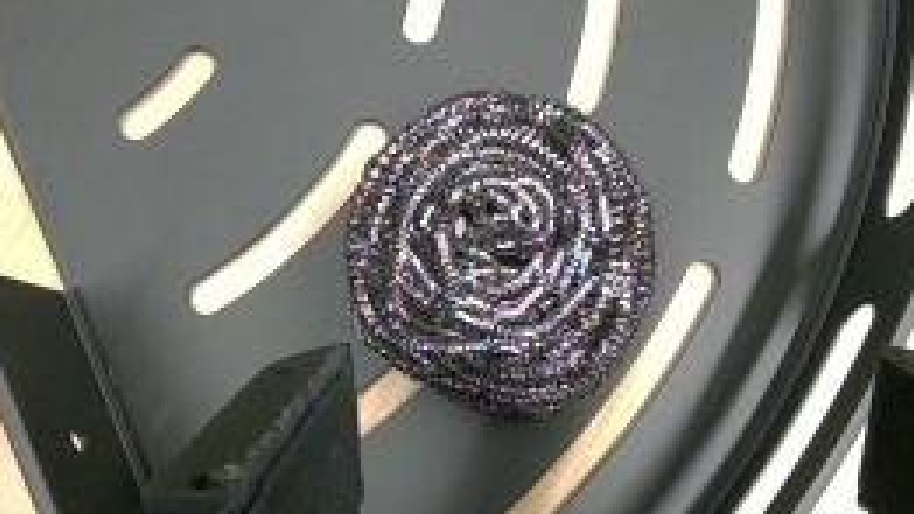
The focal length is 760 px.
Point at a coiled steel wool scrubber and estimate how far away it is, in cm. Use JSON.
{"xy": [502, 250], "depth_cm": 12.9}
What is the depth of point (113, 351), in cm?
16.2
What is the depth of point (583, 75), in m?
0.17
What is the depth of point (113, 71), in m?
0.17
